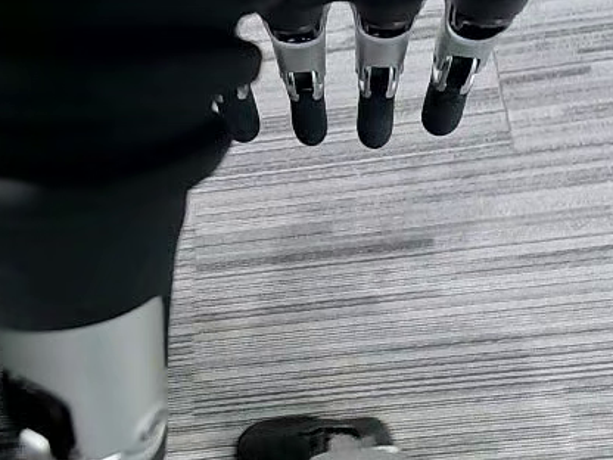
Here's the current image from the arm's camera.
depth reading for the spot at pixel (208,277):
0.648 metres
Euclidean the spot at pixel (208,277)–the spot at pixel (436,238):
0.317 metres
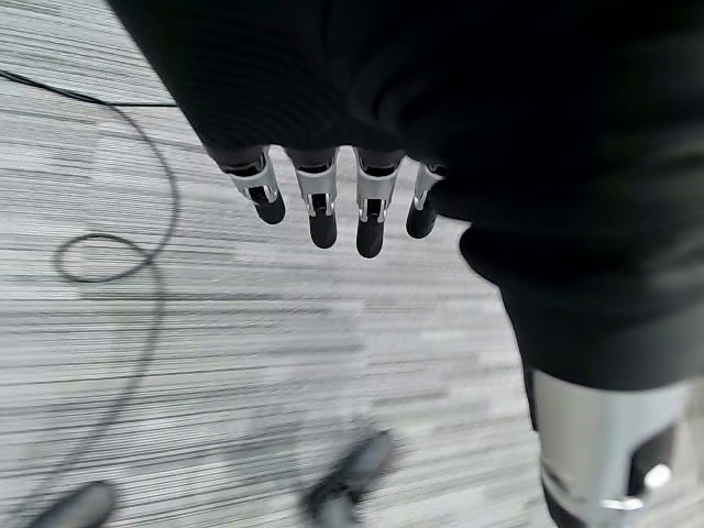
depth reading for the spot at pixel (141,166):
0.583 metres
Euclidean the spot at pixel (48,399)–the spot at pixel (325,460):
0.428 metres
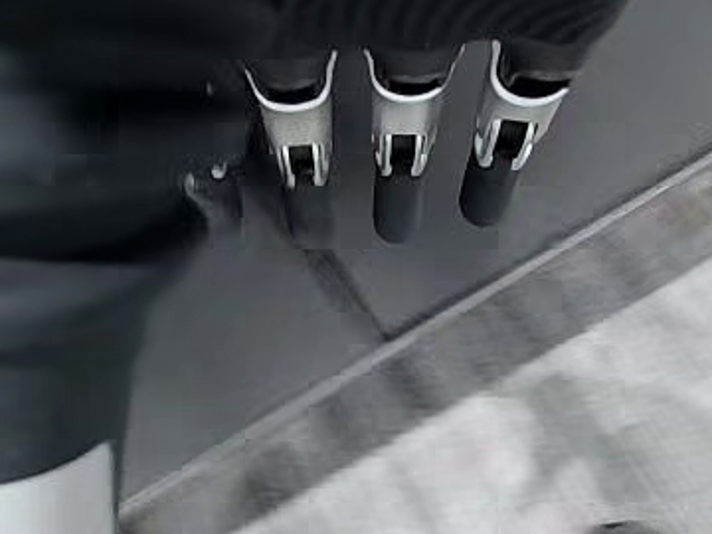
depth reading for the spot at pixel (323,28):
0.084 metres
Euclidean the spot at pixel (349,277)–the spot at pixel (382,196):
0.067 metres
